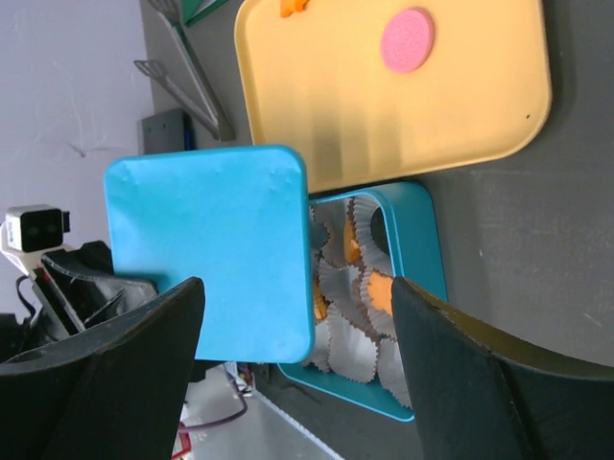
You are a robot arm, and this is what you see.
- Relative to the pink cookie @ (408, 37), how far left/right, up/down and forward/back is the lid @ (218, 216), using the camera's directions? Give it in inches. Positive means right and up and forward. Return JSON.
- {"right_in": -5.9, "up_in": -5.3, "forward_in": 1.1}
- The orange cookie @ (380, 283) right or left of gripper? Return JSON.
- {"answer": "right"}
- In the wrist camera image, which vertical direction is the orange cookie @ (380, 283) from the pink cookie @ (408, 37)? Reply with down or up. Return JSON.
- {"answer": "down"}
